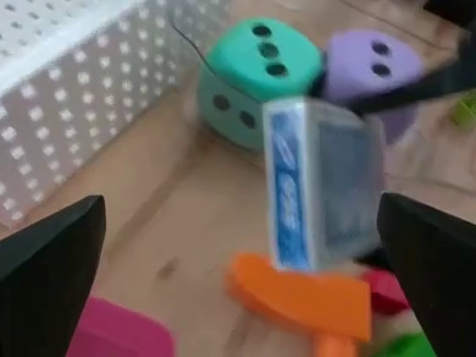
If the robot pushed the purple die at (374, 64) sideways toward the teal die at (263, 69), would it push to the left or right, as seen by the camera? left
In a mirrored copy of the camera image, which side of the teal die at (263, 69) would the purple die at (374, 64) appear on: left or right? left
